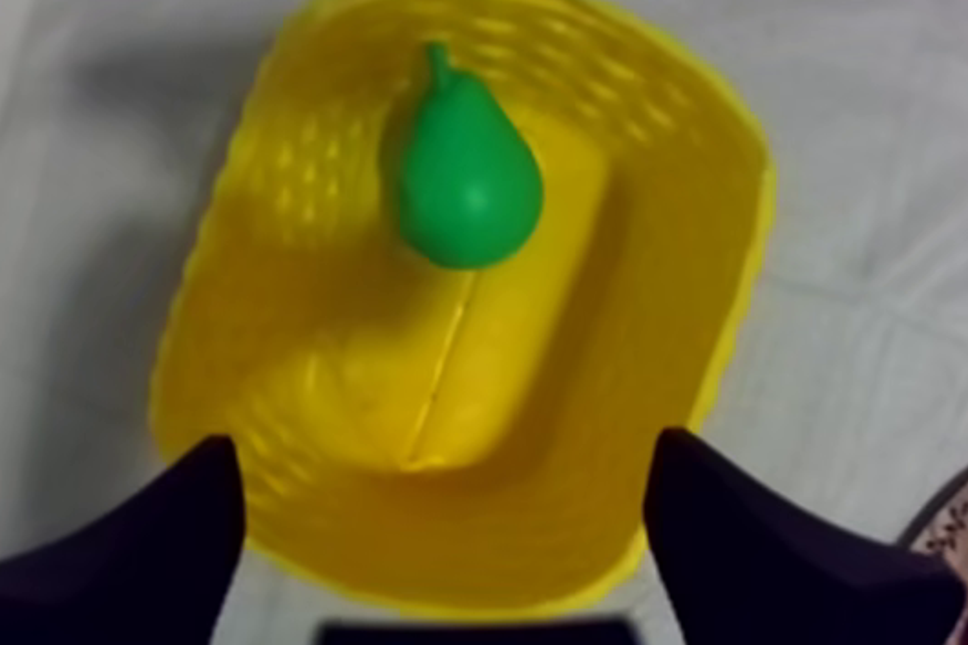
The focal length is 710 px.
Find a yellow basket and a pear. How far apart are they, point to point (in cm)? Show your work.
Yellow basket: at (674, 331), depth ~ 26.4 cm
Pear: at (466, 172), depth ~ 26.2 cm
Difference in the image plane ~ 10.1 cm
Depth difference = 26.4 - 26.2 = 0.2 cm
Total distance = sqrt(difference in the image plane**2 + depth difference**2) = sqrt(10.1**2 + 0.2**2) = 10.1 cm
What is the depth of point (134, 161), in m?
0.359
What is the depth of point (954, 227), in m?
0.330
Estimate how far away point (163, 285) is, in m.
0.358
